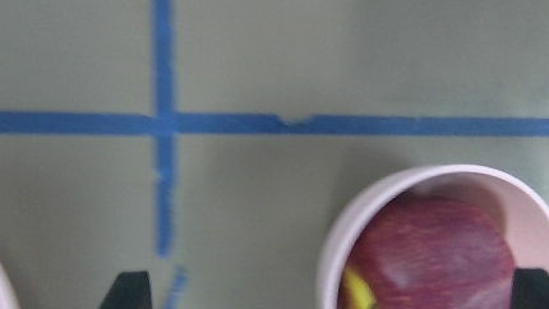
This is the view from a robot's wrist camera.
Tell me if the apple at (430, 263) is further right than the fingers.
Yes

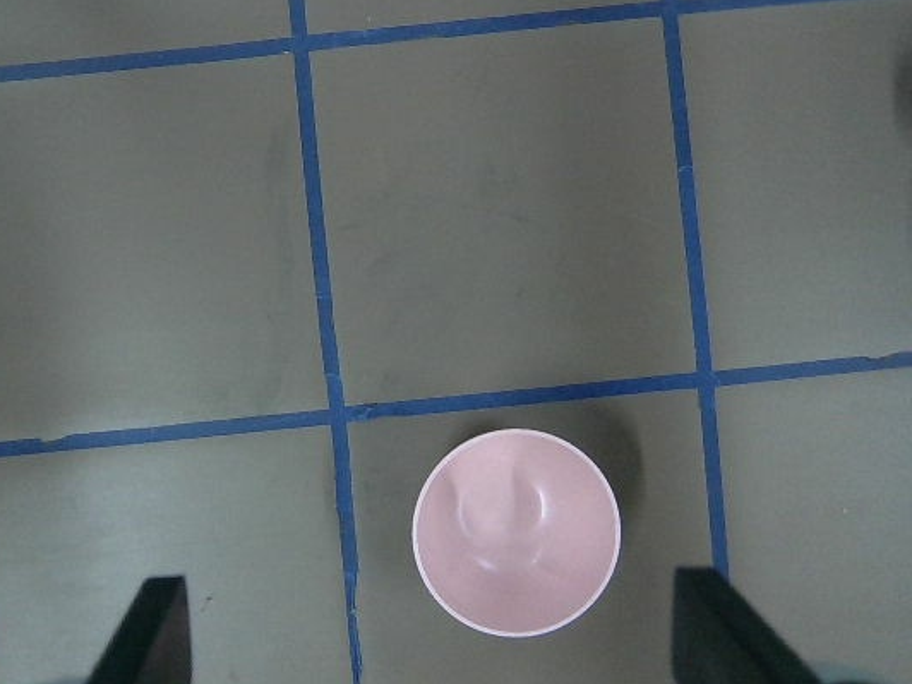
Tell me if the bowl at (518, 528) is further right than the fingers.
Yes

